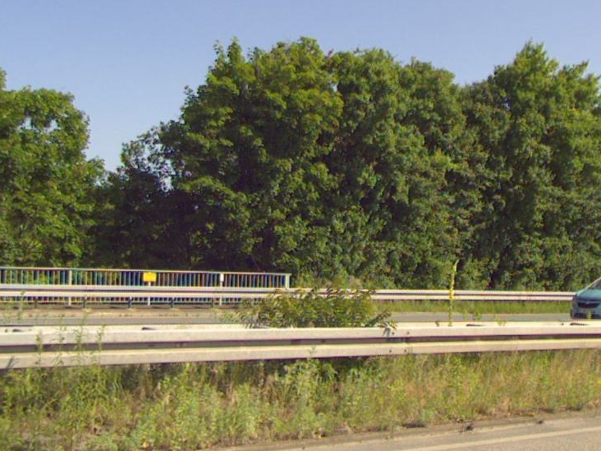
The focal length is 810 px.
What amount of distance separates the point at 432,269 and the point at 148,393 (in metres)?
26.0

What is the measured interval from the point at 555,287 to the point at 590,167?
7332 mm

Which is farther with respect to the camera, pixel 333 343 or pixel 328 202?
pixel 328 202

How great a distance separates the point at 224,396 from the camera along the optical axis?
8.23 m

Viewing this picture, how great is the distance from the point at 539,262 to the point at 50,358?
107 feet

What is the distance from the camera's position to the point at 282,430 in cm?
724

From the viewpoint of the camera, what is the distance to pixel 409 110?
31.9m

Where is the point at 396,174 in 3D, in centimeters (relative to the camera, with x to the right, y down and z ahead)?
(356, -183, 3096)

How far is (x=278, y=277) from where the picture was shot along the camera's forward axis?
29824 mm

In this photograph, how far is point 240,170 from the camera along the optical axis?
3006 cm

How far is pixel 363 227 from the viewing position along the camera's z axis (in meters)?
30.9

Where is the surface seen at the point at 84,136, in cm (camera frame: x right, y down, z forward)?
(-727, -286, 2679)

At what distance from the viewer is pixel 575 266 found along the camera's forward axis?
37.1m

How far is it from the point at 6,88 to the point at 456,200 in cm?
1803

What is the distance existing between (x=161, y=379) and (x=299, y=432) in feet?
4.41

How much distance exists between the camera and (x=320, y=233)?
29.8 metres

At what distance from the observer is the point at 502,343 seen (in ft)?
33.4

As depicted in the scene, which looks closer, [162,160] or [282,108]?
[282,108]

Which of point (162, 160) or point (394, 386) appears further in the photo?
point (162, 160)

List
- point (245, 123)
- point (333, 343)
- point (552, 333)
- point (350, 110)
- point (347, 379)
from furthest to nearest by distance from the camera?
point (350, 110), point (245, 123), point (552, 333), point (347, 379), point (333, 343)

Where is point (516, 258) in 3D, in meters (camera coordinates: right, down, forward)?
(9.05, 1.38, 35.06)

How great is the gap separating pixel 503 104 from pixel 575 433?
98.3ft

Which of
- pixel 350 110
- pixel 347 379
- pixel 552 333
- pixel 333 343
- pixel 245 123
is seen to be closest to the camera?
pixel 333 343
